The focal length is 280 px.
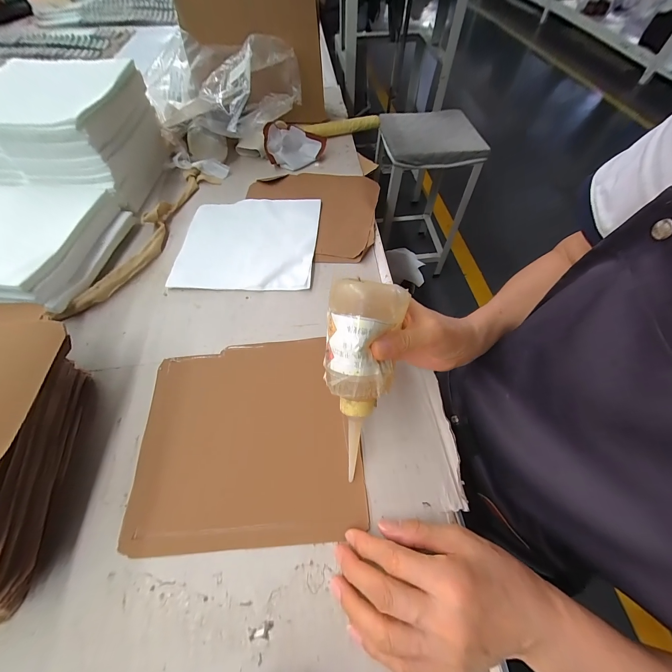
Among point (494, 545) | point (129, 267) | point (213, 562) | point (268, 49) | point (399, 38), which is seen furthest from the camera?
point (399, 38)

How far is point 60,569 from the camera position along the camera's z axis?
0.24 m

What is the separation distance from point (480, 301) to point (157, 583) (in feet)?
5.70

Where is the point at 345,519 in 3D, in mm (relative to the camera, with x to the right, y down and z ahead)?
(9, 161, 250)

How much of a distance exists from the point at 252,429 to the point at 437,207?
1.49 metres

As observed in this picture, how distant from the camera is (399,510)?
25.4cm

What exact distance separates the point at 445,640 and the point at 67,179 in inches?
27.08

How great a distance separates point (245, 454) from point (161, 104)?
0.68 metres

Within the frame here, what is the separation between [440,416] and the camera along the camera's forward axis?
287 millimetres

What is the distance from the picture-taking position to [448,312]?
158.8cm

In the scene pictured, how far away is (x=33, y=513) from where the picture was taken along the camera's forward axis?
9.04 inches

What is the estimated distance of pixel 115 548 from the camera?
0.818ft

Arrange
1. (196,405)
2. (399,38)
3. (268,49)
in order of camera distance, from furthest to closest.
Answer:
(399,38) → (268,49) → (196,405)

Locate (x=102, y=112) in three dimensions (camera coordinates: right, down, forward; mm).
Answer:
(-362, -347, 442)

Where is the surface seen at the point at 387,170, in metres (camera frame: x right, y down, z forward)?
(0.273, -0.870, 1.497)

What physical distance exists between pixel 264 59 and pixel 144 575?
0.77 meters

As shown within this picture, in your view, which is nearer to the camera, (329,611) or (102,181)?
(329,611)

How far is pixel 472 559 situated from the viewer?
8.00 inches

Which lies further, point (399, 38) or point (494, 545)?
point (399, 38)

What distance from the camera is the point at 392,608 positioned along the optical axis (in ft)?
0.63

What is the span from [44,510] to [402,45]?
2.05m

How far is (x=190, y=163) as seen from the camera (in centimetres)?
53.1

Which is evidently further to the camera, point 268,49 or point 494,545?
point 268,49
